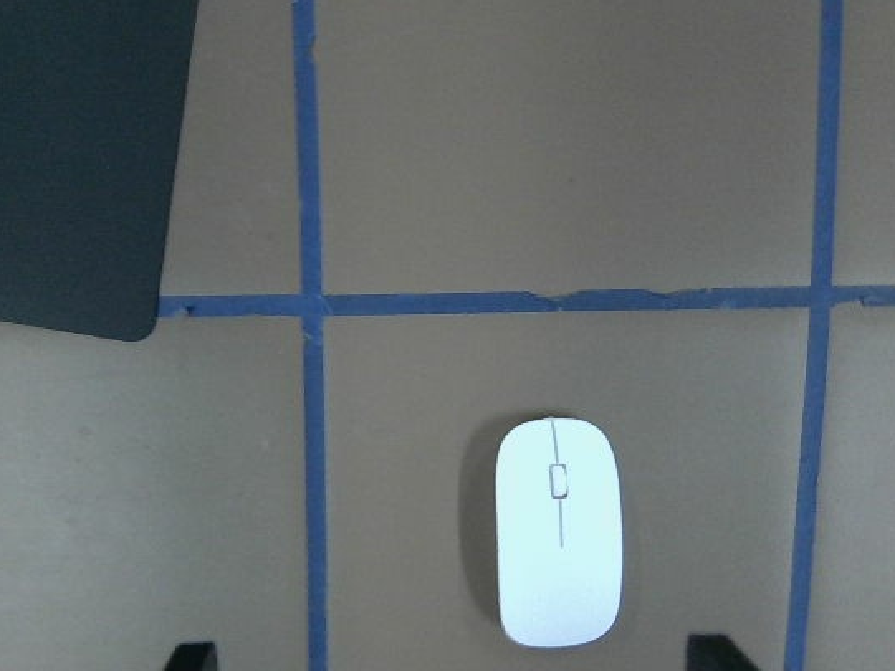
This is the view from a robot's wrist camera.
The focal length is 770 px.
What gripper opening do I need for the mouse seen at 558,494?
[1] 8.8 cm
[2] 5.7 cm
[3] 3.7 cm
2
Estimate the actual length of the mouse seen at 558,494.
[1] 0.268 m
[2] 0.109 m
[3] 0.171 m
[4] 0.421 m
2
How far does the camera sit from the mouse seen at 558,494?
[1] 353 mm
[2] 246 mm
1
